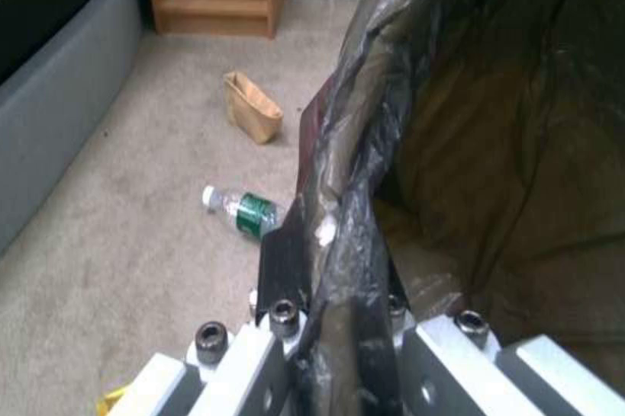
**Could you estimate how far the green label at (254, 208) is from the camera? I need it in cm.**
67.5

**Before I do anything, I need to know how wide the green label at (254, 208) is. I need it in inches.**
2.0

